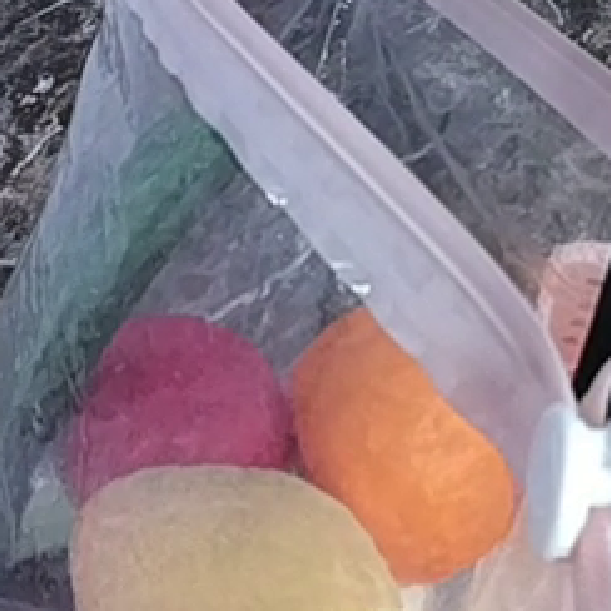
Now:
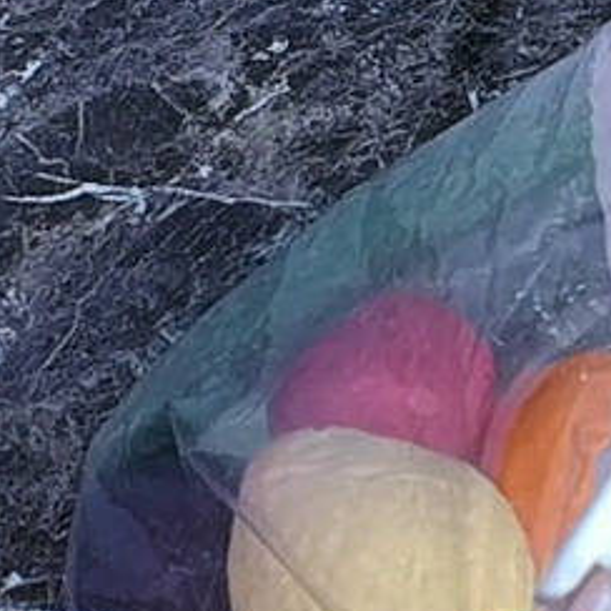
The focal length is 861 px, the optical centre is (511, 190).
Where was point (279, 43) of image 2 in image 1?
[44, 81]
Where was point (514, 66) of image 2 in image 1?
hidden
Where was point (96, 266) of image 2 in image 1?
out of view
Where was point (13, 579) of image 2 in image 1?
out of view
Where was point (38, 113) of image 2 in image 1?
out of view
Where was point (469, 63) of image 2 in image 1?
hidden
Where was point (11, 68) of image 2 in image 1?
out of view
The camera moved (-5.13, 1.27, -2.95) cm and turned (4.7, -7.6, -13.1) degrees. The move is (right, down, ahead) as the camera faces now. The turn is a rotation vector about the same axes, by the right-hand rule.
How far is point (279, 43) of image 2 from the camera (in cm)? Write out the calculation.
In image 1: (44, 81)
Lens distortion: too large to triangulate
Depth ≈ 52.3 cm
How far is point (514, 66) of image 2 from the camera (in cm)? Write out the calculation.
In image 1: hidden, so can't triangulate
Depth ≈ 55.8 cm
